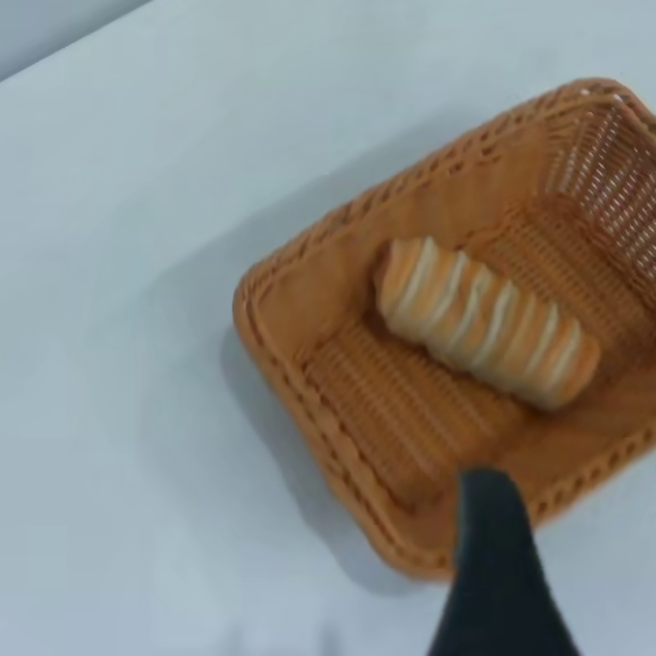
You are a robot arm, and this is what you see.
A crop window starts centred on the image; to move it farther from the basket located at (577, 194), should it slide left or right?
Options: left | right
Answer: left
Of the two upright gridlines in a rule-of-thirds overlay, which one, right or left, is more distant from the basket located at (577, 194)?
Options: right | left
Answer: left
